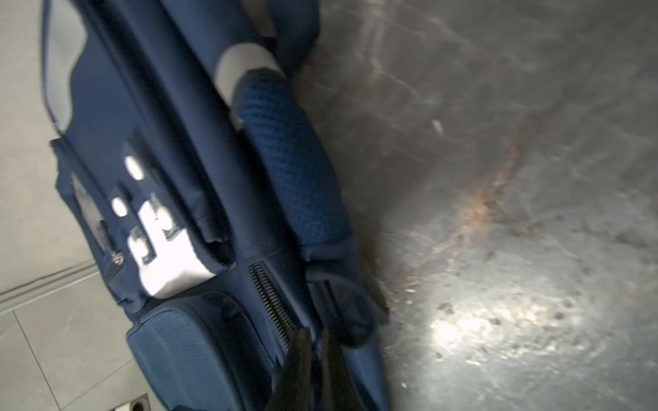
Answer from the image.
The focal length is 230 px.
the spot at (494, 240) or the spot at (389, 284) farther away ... The spot at (389, 284).
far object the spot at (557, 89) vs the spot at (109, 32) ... The spot at (109, 32).
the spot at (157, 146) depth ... 10.4 centimeters.
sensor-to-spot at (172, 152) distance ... 10.2 centimeters.
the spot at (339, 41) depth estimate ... 10.8 centimeters.
